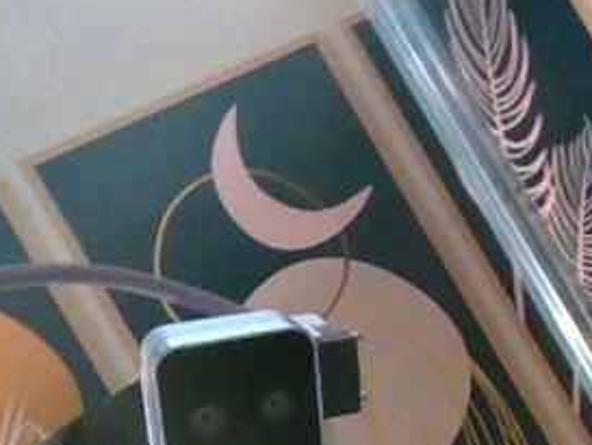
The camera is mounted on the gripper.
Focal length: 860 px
**Question:** Please report the distance between the lens and the surface at (176, 29). I need it in inches.
**Answer:** 36 inches

**Question:** From where this photo was taken, how far away is the surface at (449, 170) in inches?
**Answer:** 36 inches

**Question:** Estimate the true distance between the surface at (111, 172) and the surface at (105, 296). I need it in inches.
**Answer:** 5 inches

**Question:** Tell me the distance between the surface at (449, 170) and the surface at (183, 209). I need it in inches.
**Answer:** 11 inches

**Question:** Looking at this photo, what's the depth of the surface at (105, 296) in inches?
**Answer:** 33 inches

**Question:** i need the depth for the surface at (111, 172)
I need it in inches.
**Answer:** 34 inches

**Question:** So how far away from us is the surface at (183, 209) in this picture in inches?
**Answer:** 34 inches

